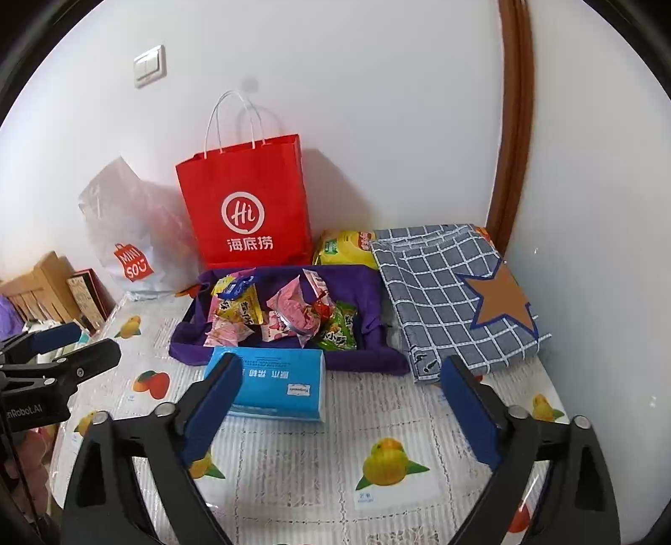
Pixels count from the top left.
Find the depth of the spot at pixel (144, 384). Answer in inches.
12.6 inches.
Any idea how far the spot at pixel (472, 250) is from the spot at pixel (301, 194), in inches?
13.7 inches.
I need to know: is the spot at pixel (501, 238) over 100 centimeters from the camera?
No.
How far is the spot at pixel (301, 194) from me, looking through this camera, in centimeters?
42.8 centimeters.
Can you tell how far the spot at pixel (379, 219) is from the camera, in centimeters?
58.8 centimeters.
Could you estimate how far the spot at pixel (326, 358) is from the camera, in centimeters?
34.1 centimeters.
